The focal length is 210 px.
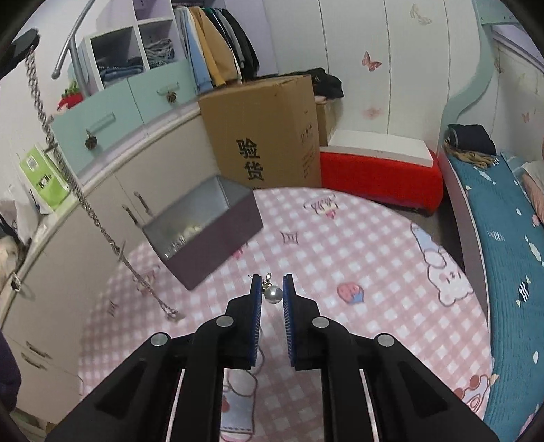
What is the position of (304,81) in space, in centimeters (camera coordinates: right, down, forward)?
(14.3, -62.1, 79.2)

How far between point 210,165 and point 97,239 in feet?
2.173

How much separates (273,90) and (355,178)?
74.5 cm

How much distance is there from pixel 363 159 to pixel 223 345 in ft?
3.943

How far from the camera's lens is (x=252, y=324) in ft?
0.257

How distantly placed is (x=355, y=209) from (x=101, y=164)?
871 mm

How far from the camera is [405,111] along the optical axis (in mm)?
1039

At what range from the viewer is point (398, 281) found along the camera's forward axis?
0.207m

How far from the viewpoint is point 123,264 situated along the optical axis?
310mm

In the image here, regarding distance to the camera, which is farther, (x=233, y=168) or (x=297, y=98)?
(x=233, y=168)

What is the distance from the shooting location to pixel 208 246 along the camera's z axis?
0.246 meters

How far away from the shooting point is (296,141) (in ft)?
2.663

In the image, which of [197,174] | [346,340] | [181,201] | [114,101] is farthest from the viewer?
[197,174]

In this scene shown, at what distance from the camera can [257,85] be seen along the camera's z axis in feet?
2.330

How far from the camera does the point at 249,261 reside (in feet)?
0.891

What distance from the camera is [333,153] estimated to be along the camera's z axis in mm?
1149

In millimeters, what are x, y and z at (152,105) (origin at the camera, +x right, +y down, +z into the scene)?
(-528, -513, 735)

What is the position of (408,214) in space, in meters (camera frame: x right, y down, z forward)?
(0.870, -0.048, 1.162)

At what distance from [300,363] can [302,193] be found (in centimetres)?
31.2

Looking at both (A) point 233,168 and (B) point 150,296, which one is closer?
(B) point 150,296

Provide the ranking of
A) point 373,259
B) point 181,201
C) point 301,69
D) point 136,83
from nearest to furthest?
point 373,259 < point 181,201 < point 136,83 < point 301,69

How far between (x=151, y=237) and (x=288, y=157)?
0.708 metres

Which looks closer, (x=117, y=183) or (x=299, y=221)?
(x=299, y=221)
